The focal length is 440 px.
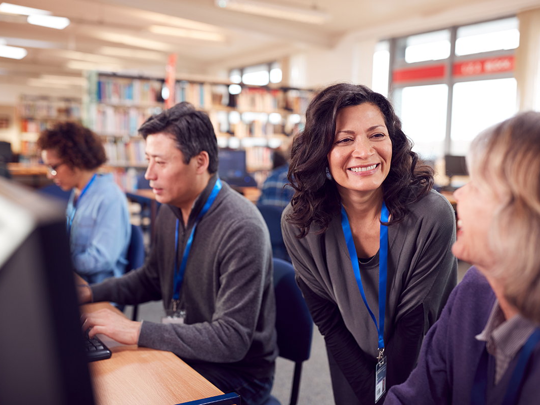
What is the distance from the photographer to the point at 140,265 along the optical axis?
2172 mm

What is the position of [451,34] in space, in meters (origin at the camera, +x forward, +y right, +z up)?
(7.07, 2.95, 2.73)

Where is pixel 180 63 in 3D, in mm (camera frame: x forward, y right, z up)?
(11672, -2396, 3732)

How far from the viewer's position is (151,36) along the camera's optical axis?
9.15 m

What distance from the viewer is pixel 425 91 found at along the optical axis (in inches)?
300

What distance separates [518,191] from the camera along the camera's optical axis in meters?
0.62

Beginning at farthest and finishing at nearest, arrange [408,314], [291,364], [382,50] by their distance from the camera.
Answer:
[382,50] → [291,364] → [408,314]

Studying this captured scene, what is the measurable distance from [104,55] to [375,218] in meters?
11.1

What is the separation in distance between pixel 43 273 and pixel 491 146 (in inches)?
25.2

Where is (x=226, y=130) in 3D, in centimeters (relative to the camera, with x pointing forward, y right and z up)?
(704, -69, 116)

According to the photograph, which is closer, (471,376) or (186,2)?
(471,376)

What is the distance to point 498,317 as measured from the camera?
776 millimetres

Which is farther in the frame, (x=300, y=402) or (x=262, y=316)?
(x=300, y=402)

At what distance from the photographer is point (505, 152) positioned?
652 mm

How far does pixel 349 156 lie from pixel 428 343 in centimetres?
59

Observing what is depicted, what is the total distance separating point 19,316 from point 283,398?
2.20 m

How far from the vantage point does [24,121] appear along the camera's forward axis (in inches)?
465

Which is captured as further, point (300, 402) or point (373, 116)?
point (300, 402)

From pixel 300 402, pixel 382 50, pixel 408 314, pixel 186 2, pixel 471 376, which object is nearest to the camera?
pixel 471 376

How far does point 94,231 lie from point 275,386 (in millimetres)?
1293

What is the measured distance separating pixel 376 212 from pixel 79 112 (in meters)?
13.5

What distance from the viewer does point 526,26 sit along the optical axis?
19.7 ft

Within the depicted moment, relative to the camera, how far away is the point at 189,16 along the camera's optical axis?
704 centimetres
